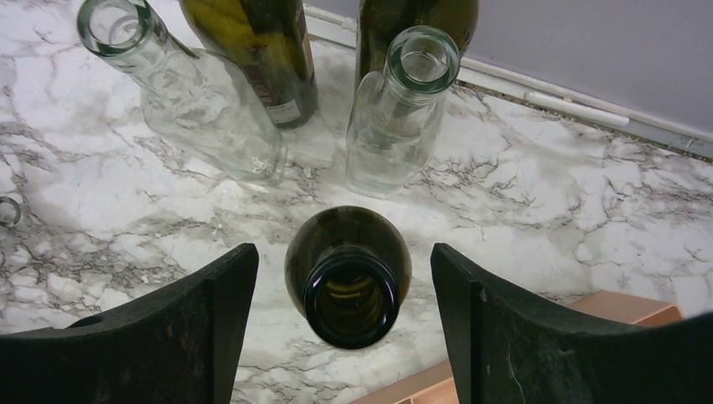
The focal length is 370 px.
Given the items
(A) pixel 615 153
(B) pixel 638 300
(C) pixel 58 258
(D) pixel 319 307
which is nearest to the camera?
(D) pixel 319 307

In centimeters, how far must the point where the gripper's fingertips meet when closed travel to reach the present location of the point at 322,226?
4.9

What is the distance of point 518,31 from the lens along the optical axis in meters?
0.358

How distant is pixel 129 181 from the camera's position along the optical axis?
15.37 inches

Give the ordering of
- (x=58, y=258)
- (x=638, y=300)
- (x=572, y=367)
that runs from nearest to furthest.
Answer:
(x=572, y=367), (x=638, y=300), (x=58, y=258)

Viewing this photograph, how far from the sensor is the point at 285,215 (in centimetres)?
39.3

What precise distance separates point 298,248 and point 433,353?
0.253m

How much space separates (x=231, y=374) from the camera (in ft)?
0.387

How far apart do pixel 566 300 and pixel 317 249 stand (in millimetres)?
338

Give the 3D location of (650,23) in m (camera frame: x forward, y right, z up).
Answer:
(0.304, 0.246, 0.152)

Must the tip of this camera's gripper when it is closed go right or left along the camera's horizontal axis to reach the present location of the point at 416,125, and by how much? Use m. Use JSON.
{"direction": "right", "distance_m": 0.035}

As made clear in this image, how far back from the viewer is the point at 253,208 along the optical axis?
0.393m

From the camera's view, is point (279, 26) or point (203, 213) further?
point (203, 213)

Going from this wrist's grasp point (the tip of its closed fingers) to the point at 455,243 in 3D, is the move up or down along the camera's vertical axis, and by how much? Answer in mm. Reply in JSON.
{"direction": "down", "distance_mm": 24}

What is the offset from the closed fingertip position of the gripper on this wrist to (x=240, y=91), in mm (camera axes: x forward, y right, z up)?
(71, -66, 87)

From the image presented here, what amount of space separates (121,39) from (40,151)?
35.4 centimetres

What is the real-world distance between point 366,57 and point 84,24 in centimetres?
16.3

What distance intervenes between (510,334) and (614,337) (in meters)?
0.032

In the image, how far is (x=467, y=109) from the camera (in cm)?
41.2

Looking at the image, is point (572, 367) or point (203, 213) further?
point (203, 213)

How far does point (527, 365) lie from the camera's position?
6.8 centimetres

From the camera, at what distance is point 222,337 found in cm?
10.8

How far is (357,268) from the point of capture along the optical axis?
10.7cm

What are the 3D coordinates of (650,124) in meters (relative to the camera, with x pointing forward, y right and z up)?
(0.420, 0.340, 0.093)

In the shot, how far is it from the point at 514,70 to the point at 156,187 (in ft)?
1.379

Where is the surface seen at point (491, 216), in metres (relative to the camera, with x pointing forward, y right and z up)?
(0.402, 0.147, -0.014)
